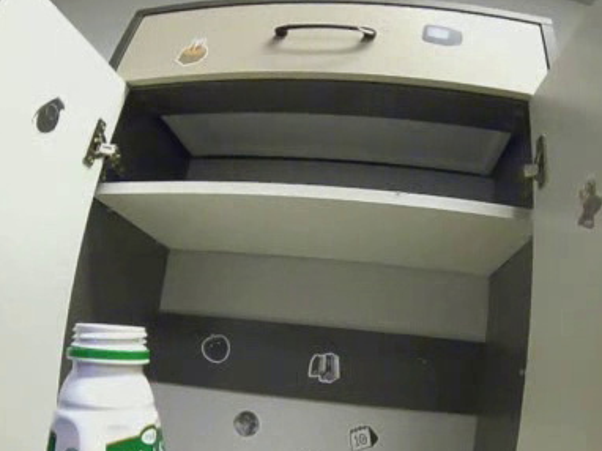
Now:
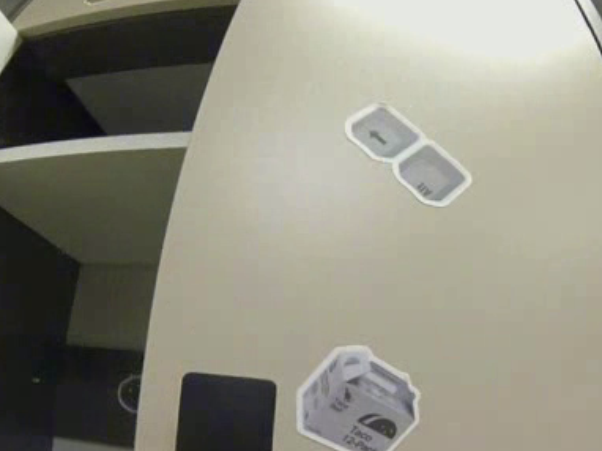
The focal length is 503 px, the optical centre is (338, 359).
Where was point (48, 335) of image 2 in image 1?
[146, 305]
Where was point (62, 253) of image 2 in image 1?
[157, 242]
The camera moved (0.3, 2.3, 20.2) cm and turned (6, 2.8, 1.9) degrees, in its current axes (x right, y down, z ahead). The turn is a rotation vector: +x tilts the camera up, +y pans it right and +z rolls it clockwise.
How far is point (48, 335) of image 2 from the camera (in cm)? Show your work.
In image 1: (146, 305)
Lens distortion: too large to triangulate
Depth ≈ 46.3 cm
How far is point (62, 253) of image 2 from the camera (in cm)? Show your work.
In image 1: (157, 242)
Lens distortion: too large to triangulate
Depth ≈ 47.1 cm
